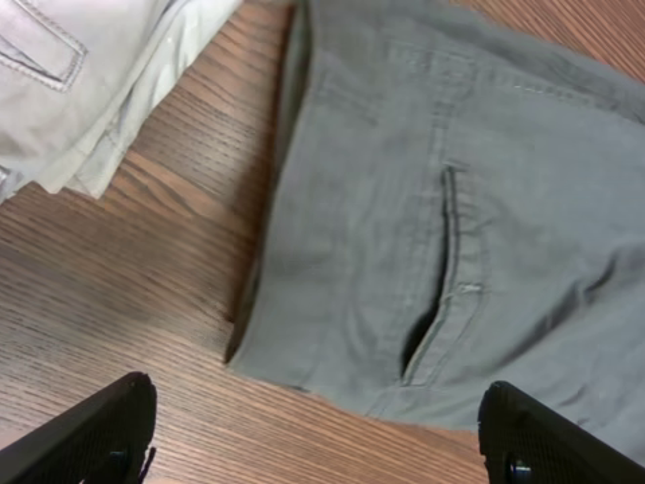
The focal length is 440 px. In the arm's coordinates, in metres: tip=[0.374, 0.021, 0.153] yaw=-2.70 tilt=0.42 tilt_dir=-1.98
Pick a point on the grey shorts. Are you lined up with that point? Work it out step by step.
Grey shorts: at (505, 242)
Going straight down, the gripper lands at: (227, 252)
Offset right in the image ~ 0.184 m
Offset up in the image ~ -0.002 m
Image right, in the arm's axes = (cos(yaw), sin(yaw)) = (cos(-2.70), sin(-2.70)) = (-0.904, -0.427)
Image up, in the arm's axes = (-sin(yaw), cos(yaw)) = (0.427, -0.904)
Move = offset right * image right + offset up * image up = 0.184 * (-0.904, -0.427) + (-0.002) * (0.427, -0.904) = (-0.167, -0.077) m
Goal = tip + move = (0.374, 0.021) + (-0.167, -0.077) = (0.207, -0.056) m
Length of the move = sqrt((-0.167)**2 + (-0.077)**2) = 0.184 m
Lined up (within 0.02 m)? 0.184 >= 0.02, so no
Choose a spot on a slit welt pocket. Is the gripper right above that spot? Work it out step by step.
Slit welt pocket: at (441, 327)
Going straight down, the gripper lands at: (227, 252)
Offset right in the image ~ 0.135 m
Offset up in the image ~ -0.055 m
Image right, in the arm's axes = (cos(yaw), sin(yaw)) = (cos(-2.70), sin(-2.70)) = (-0.904, -0.427)
Image up, in the arm's axes = (-sin(yaw), cos(yaw)) = (0.427, -0.904)
Move = offset right * image right + offset up * image up = 0.135 * (-0.904, -0.427) + (-0.055) * (0.427, -0.904) = (-0.146, -0.008) m
Goal = tip + move = (0.374, 0.021) + (-0.146, -0.008) = (0.228, 0.013) m
Length of the move = sqrt((-0.146)**2 + (-0.008)**2) = 0.146 m
Lined up (within 0.02 m)? 0.146 >= 0.02, so no
